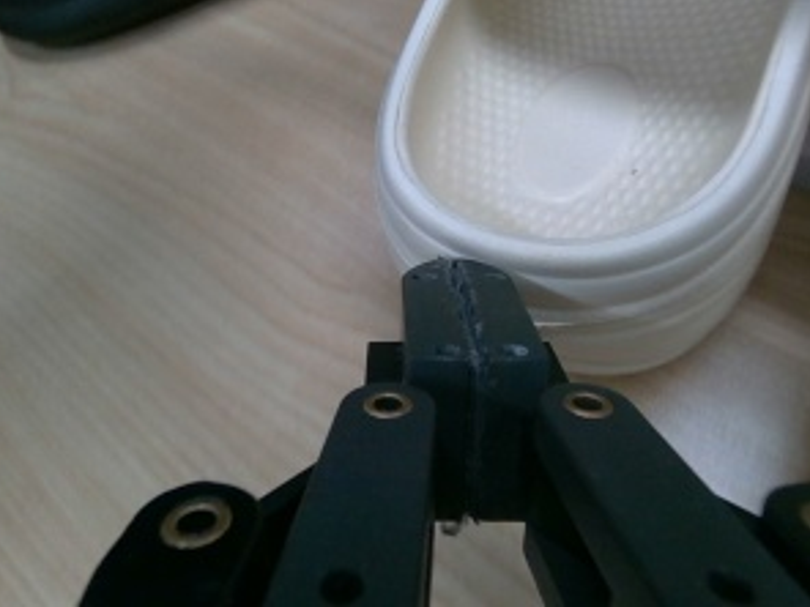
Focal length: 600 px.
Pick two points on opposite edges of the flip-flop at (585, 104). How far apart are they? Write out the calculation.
Actual size ≈ 9.0 cm
Edge pixels: (412, 36), (786, 184)
Size in pixels = √((786 - 412)² + (184 - 36)²) = 402 px
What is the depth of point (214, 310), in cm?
19.0
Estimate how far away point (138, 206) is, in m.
0.22
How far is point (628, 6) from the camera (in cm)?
16.6
